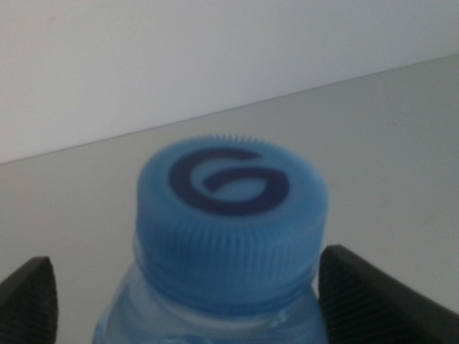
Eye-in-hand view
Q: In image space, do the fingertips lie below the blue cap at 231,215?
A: yes
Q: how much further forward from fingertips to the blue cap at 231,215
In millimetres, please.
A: 184 mm
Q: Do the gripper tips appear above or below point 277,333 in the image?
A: above
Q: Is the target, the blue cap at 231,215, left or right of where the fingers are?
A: right
